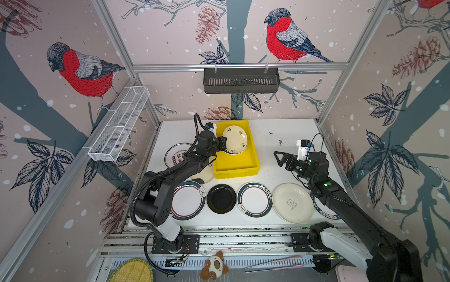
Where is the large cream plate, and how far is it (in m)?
(293, 202), 0.863 m
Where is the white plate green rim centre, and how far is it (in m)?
(254, 199), 0.865 m
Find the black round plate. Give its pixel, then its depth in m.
(221, 198), 0.865 m
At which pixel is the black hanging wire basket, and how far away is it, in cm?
(223, 80), 97.6 cm
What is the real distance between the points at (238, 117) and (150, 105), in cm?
62.3
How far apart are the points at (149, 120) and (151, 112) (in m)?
0.059
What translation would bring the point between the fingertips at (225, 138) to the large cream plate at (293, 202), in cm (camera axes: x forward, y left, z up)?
-5.1, -34.4, -32.2
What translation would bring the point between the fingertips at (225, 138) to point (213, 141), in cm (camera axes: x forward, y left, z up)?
-10.4, 5.3, -1.5
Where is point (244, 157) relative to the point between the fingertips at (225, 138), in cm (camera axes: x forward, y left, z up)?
12.3, -11.1, -11.6
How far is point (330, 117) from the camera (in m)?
1.198
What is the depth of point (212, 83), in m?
0.970
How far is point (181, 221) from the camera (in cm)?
80.6
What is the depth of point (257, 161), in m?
0.924
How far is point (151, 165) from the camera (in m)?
1.019
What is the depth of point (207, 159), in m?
0.707
